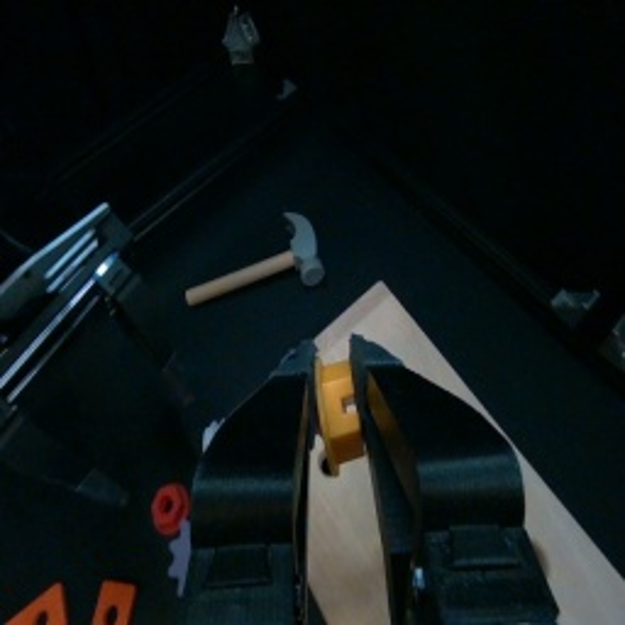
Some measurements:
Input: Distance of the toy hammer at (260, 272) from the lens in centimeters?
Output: 43.7 cm
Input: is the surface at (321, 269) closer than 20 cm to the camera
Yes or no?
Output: No
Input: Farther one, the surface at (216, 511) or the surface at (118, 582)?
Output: The surface at (118, 582)
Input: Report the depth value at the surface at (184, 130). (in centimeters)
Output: 57.9 cm
